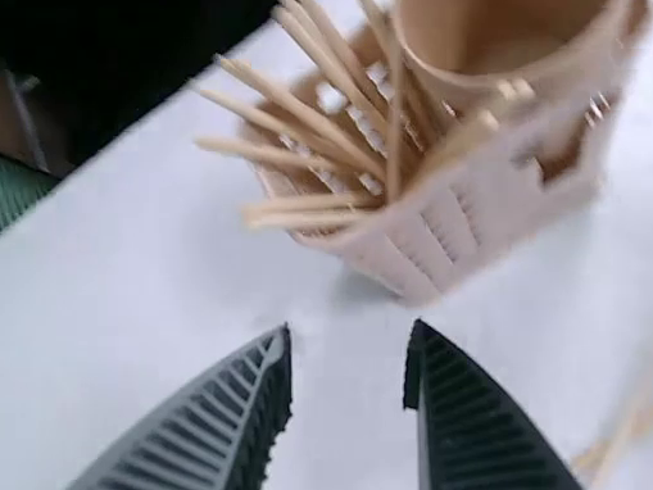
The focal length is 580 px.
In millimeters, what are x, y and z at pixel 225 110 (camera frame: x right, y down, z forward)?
(-78, -103, 443)

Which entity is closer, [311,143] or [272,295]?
[311,143]

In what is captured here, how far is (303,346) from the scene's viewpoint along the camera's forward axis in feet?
1.233

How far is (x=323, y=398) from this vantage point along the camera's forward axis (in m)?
0.363

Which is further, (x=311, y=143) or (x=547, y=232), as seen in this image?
(x=547, y=232)

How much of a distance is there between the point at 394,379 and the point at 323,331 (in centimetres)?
5.5

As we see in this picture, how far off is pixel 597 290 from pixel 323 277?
0.162 metres

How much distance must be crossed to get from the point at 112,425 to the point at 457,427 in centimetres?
38.4

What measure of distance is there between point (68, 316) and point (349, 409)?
0.806 feet

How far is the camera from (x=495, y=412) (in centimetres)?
9.9

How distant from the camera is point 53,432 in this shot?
44.2 cm

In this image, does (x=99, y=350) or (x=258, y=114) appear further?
(x=99, y=350)

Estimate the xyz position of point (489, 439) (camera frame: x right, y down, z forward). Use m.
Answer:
(0.026, 0.031, 0.093)

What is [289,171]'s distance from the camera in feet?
0.820

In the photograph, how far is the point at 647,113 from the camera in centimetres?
32.5

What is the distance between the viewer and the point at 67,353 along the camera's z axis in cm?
45.2

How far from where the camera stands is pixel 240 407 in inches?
4.08
